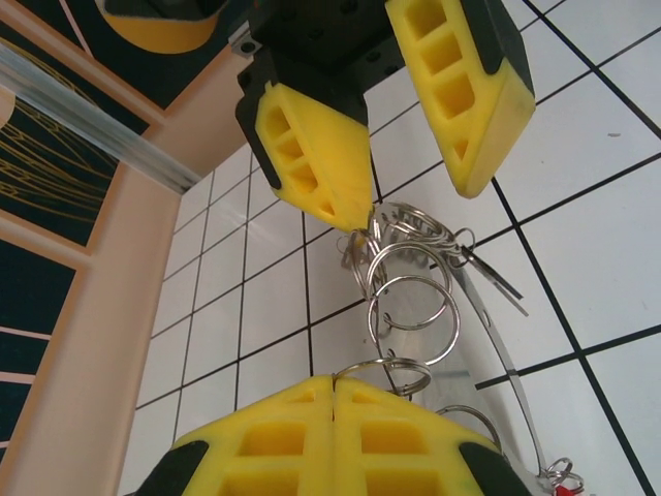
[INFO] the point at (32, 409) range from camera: 18.6 in.
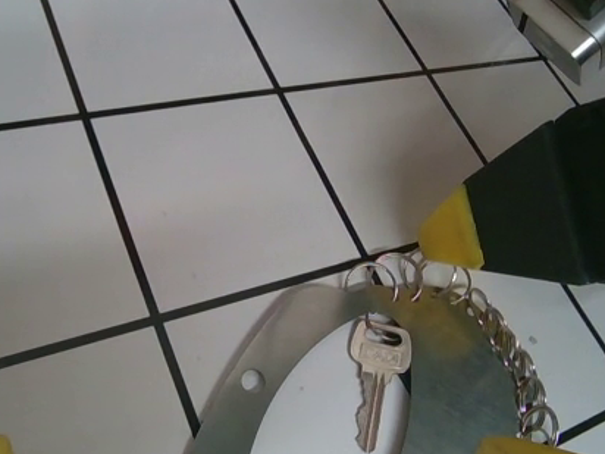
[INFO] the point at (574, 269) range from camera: 8.5 in.
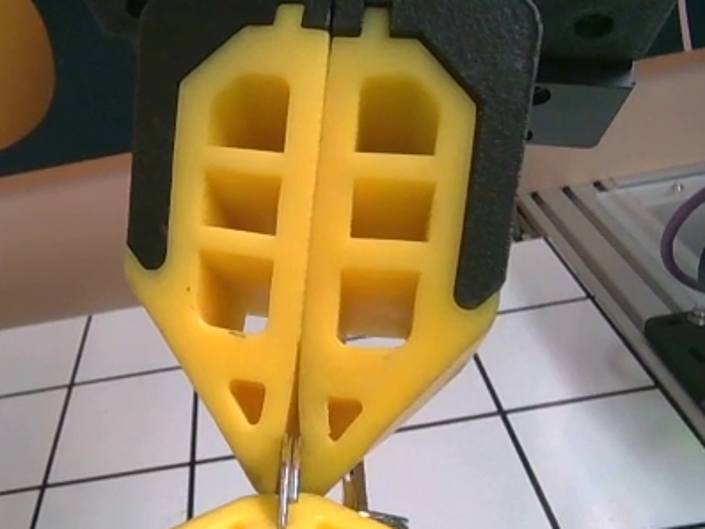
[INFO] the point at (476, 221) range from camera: 3.6 in.
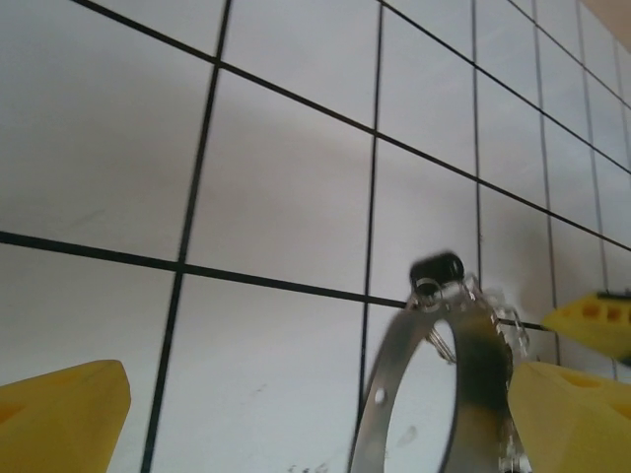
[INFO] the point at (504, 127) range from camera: 12.6 in.
